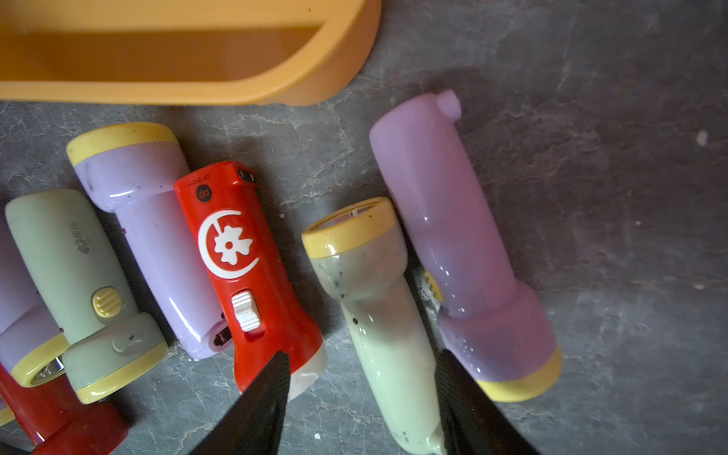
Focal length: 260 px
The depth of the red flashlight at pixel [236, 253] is 12.7 cm.
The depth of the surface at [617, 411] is 14.0 cm.
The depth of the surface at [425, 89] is 12.8 cm.
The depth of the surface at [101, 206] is 12.6 cm.
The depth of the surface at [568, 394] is 14.3 cm.
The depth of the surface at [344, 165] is 14.2 cm.
